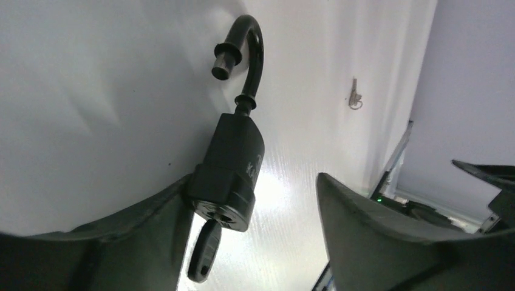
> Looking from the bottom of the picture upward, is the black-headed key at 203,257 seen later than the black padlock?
No
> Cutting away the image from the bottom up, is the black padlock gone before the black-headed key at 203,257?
No
